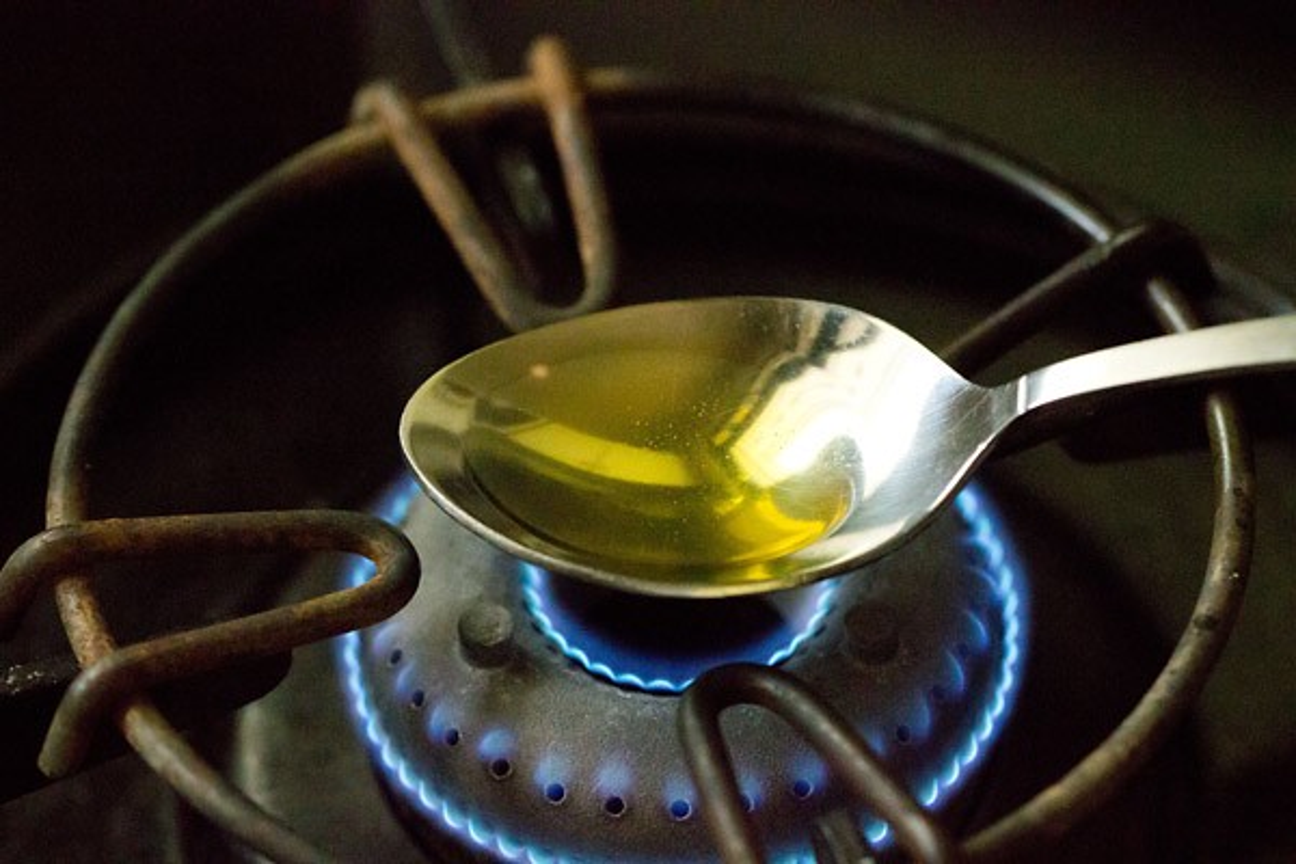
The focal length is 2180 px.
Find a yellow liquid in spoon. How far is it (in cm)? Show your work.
Pixel: (662, 459)
Edges: (463, 437), (856, 480)
Apparent size = sqrt((856 - 463)^2 + (480 - 437)^2) = 395 px
True size: about 4.9 cm
Depth = focal length * true size / apparent size = 2180 * 4.9 / 395 = 27.0 cm
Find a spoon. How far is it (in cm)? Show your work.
Pixel: (746, 435)
Edges: (415, 467), (1290, 363)
Apparent size = sqrt((1290 - 415)^2 + (467 - 363)^2) = 881 px
True size: about 10.7 cm
Depth = focal length * true size / apparent size = 2180 * 10.7 / 881 = 26.5 cm
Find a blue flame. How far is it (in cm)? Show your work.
Pixel: (668, 666)
Edges: (536, 627), (815, 633)
Apparent size = sqrt((815 - 536)^2 + (633 - 627)^2) = 279 px
True size: about 3.4 cm
Depth = focal length * true size / apparent size = 2180 * 3.4 / 279 = 26.6 cm
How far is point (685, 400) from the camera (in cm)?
27.5
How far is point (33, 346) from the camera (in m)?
0.312
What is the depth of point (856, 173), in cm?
33.9
